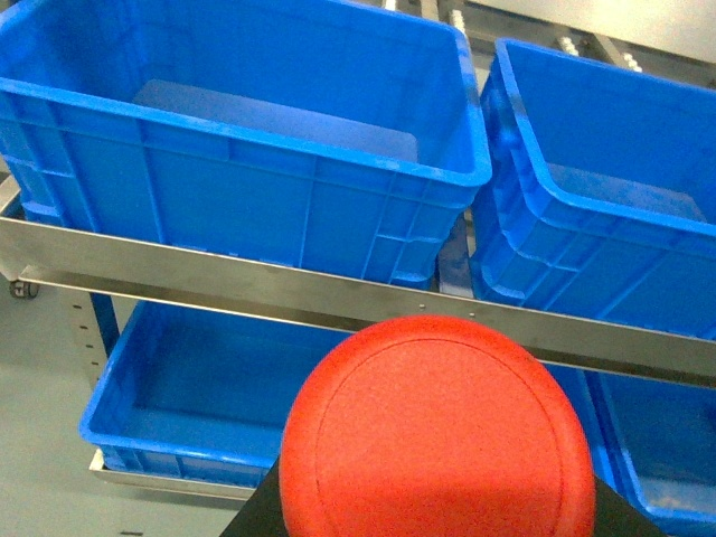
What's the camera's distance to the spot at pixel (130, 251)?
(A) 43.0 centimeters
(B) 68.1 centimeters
A
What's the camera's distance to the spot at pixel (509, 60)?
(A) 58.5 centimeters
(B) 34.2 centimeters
A
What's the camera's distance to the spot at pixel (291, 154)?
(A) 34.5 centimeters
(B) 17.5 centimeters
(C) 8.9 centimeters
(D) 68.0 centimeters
A
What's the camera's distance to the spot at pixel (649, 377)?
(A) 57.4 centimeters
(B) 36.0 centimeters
A
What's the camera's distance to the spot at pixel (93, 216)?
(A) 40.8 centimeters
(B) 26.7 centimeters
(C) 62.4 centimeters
A
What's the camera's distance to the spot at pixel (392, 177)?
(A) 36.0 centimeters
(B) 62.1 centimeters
A
